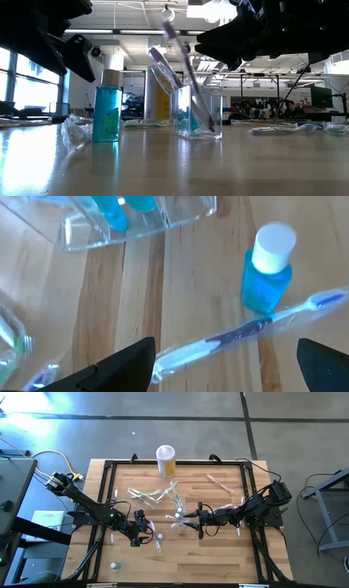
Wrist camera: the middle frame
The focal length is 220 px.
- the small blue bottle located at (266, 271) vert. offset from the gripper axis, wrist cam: 3.4cm up
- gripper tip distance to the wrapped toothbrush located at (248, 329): 9.2cm
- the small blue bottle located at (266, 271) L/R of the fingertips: right
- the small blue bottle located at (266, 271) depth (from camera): 13.7cm
